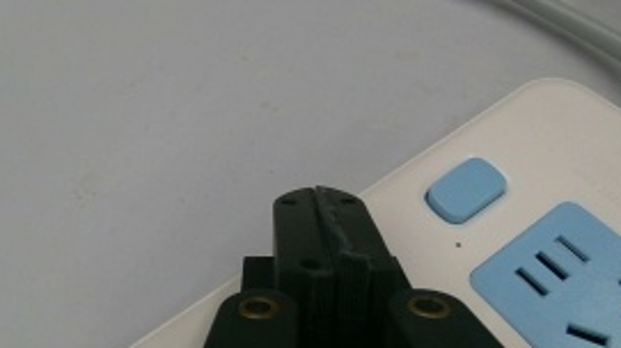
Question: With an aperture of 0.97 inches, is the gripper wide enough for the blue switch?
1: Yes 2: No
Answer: 1

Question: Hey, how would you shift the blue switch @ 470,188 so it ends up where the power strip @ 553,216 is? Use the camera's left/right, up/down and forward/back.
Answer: 0.6 inches to the right, then 0.2 inches down, then 0.2 inches back.

